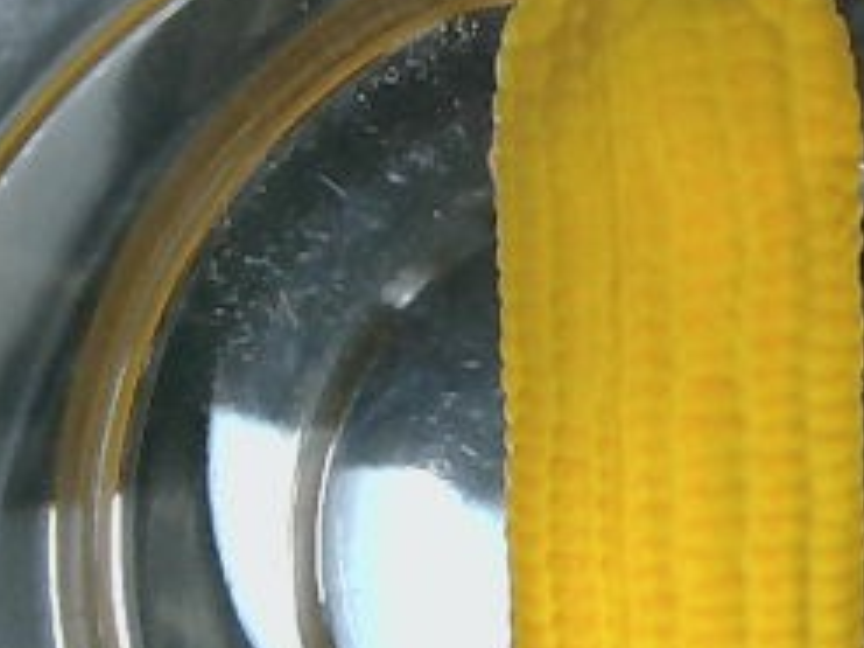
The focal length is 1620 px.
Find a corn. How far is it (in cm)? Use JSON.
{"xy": [673, 152], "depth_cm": 20.5}
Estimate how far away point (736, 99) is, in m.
0.206
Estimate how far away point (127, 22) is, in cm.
18.3
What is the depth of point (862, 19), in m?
0.234
